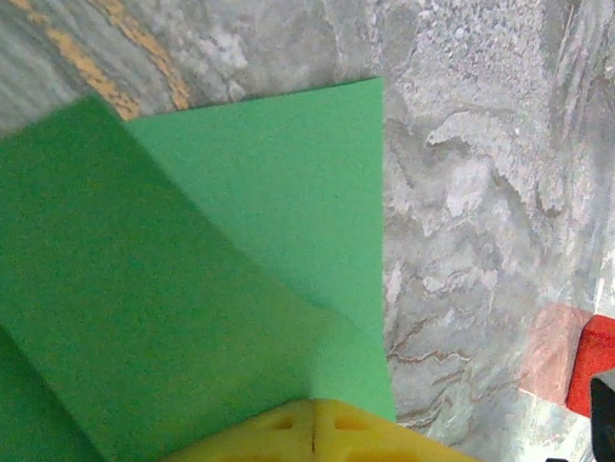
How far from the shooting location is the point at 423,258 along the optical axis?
116 mm

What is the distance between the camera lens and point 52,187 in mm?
50

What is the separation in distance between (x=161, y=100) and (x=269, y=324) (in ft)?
0.125

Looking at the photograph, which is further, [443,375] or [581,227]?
[581,227]

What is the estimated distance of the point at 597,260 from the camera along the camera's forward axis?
27.7 cm

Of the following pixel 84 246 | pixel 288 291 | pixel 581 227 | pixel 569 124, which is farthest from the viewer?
pixel 581 227

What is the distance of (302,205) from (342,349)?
0.033 metres

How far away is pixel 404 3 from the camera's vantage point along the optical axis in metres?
0.088

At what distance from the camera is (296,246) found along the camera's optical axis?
0.262 ft

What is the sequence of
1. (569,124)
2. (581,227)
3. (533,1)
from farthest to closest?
(581,227)
(569,124)
(533,1)

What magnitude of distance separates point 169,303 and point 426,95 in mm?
69

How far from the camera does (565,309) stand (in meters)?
0.247

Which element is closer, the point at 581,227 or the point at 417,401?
the point at 417,401

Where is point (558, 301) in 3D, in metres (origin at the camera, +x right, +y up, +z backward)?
(0.122, -0.034, -0.229)

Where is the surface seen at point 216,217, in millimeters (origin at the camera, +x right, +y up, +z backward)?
(-13, 2, -66)

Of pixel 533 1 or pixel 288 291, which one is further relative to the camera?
pixel 533 1

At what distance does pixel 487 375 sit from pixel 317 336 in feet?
0.373

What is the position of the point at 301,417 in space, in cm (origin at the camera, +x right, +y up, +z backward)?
(-0.1, -3.2, -8.0)

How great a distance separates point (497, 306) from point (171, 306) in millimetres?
134

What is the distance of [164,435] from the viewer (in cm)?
6.6

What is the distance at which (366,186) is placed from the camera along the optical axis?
9.1 centimetres

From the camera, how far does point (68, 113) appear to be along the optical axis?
0.050m

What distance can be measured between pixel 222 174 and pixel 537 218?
0.146 meters
